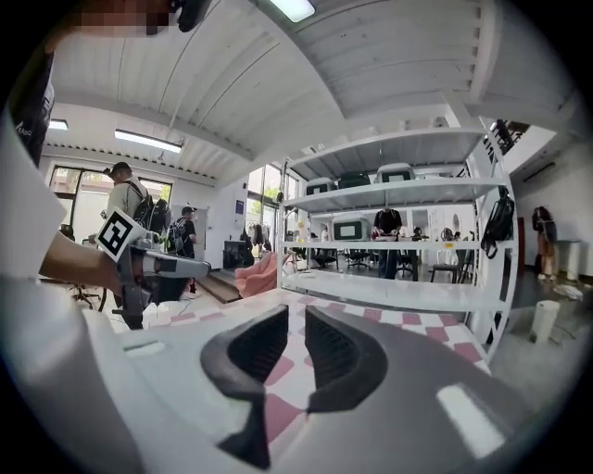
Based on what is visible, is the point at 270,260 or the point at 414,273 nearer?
the point at 414,273

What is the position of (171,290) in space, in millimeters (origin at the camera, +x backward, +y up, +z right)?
(-175, -86, -202)

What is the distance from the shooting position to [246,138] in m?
2.257

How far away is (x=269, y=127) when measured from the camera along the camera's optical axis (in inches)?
78.77

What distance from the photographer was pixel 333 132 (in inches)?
70.94

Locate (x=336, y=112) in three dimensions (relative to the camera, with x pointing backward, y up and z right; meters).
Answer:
(-1.456, 1.661, 0.541)

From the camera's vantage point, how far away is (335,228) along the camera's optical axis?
1178mm

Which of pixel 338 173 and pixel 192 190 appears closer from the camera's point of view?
pixel 338 173

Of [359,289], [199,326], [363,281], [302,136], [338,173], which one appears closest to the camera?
[199,326]

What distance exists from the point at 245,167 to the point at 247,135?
888 millimetres

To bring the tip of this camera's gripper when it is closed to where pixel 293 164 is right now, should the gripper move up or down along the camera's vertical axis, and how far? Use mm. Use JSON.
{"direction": "up", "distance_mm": 845}

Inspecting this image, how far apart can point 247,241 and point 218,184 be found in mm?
2097

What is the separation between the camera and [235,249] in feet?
13.937

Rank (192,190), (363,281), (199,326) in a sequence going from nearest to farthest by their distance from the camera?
1. (199,326)
2. (363,281)
3. (192,190)

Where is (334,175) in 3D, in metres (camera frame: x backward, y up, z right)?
(-1.647, 0.781, 0.478)

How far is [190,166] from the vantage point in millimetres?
2961

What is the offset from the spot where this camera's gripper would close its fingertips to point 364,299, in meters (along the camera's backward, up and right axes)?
(-0.799, -0.398, 0.503)

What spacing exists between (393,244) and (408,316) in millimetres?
561

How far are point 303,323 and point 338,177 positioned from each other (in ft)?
5.693

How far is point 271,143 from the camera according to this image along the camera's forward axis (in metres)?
2.438

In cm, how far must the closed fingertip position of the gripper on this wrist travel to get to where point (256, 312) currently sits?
46.1

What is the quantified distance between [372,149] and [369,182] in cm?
31.0

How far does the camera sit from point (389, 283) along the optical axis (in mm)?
1169

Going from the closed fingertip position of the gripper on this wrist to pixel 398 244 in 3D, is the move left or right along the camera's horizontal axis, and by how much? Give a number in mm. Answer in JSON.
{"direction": "right", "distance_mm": 695}

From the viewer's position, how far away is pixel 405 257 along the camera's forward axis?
9.447 feet

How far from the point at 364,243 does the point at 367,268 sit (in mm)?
3457

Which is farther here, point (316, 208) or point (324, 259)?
point (324, 259)
